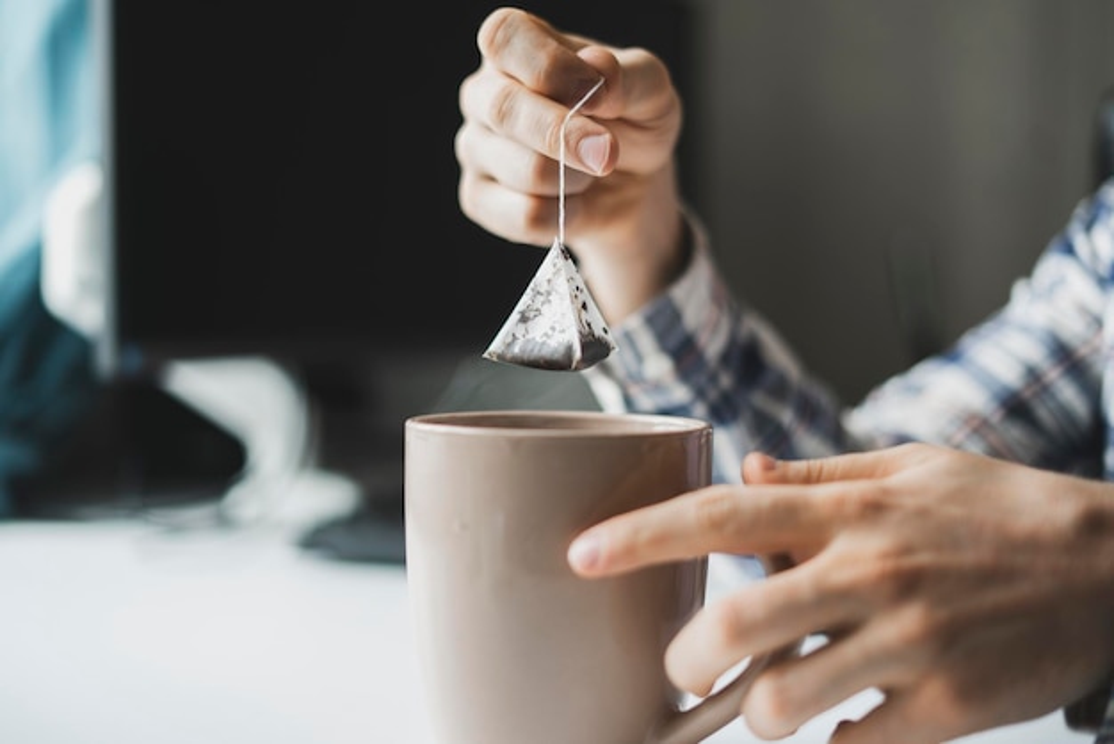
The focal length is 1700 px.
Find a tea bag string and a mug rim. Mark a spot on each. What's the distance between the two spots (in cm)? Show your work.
Tea bag string: at (561, 159), depth ≈ 50.9 cm
Mug rim: at (556, 415), depth ≈ 48.9 cm
Gap in the image plane ≈ 7.6 cm
Depth gap = 50.9 - 48.9 = 2.0 cm
Straight-line distance = √(gap in the image plane² + depth gap²) = √(7.6² + 2.0²) = 7.9 cm
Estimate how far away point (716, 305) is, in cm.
73.3
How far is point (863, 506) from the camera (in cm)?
44.3
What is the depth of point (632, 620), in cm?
44.3
